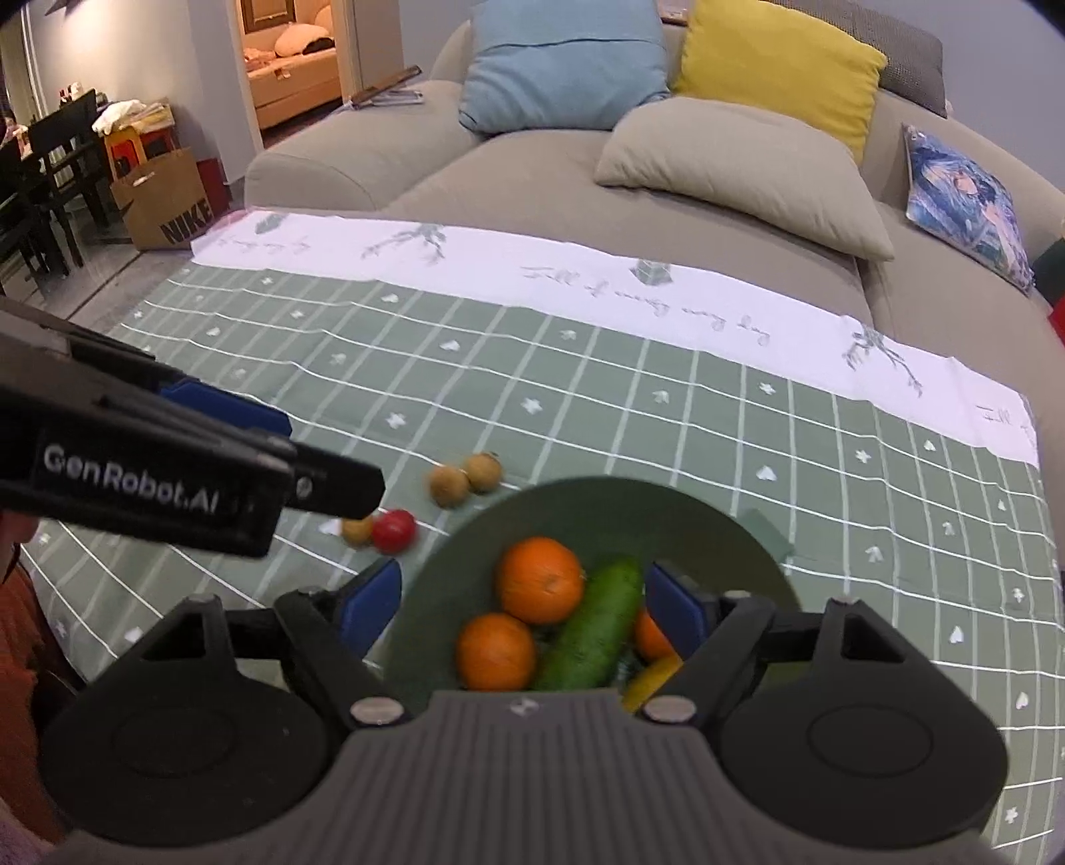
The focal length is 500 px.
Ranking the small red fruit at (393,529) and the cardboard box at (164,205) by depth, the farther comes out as the cardboard box.
